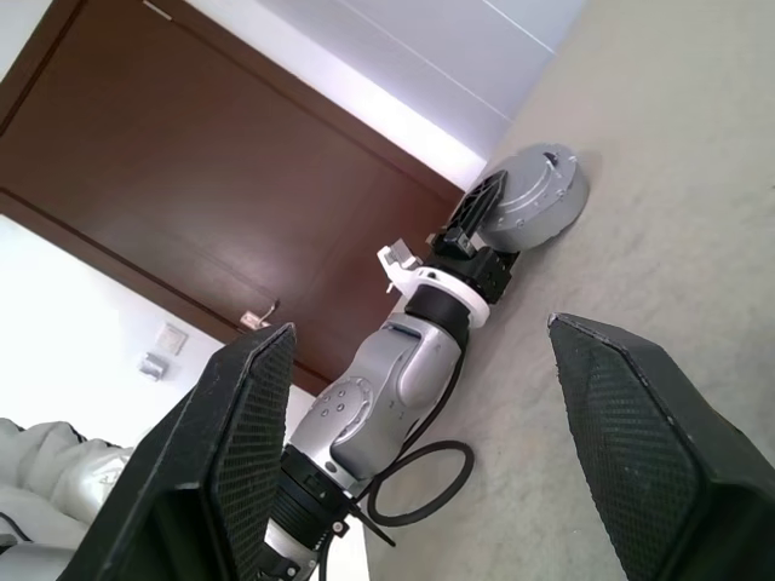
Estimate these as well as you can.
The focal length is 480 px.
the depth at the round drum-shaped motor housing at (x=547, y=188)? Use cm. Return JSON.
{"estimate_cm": 32.2}
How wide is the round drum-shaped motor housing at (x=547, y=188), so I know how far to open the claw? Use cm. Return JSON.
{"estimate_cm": 7.8}
